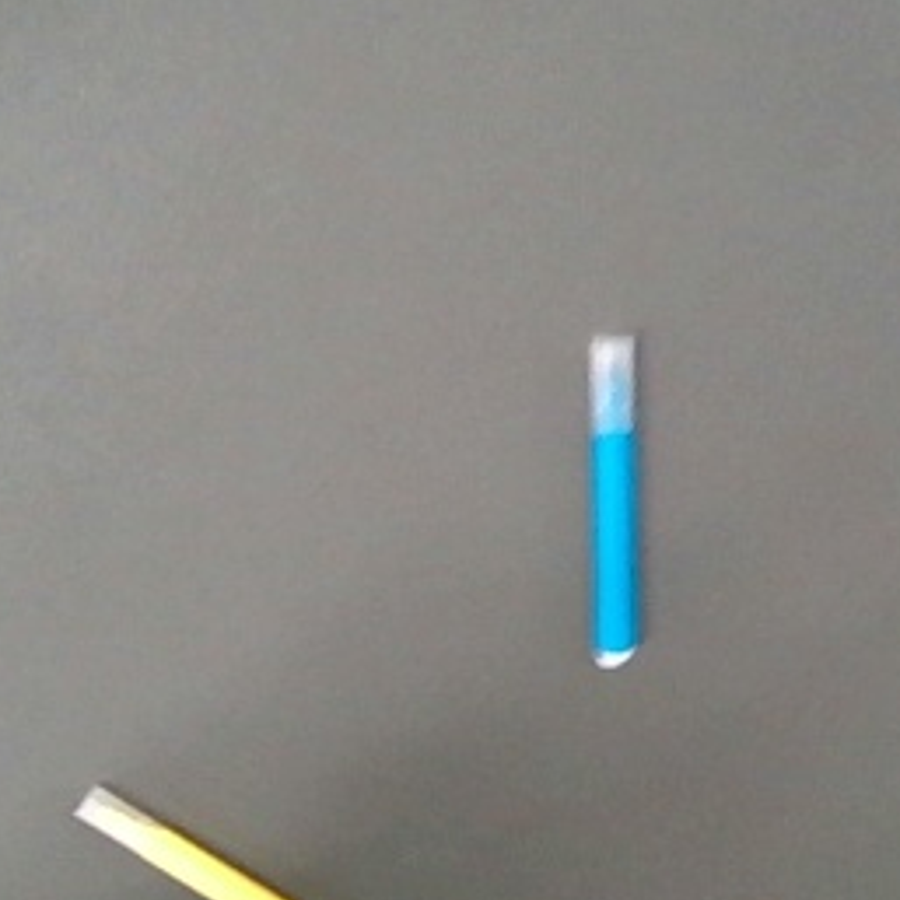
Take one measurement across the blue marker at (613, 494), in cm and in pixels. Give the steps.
True span ≈ 13.4 cm
Endpoints: (611, 337), (616, 666)
Span in pixels = √((616 - 611)² + (666 - 337)²) = 329 px
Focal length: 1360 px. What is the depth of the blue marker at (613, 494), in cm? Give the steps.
Distance = focal length · true span / span in pixels = 1360 · 13.4 / 329 = 55.4 cm
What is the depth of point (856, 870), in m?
0.601
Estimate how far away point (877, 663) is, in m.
0.561
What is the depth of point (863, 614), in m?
0.552
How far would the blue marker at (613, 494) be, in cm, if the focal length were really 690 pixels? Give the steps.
Distance = focal length · true span / span in pixels = 690 · 13.4 / 329 = 28.1 cm
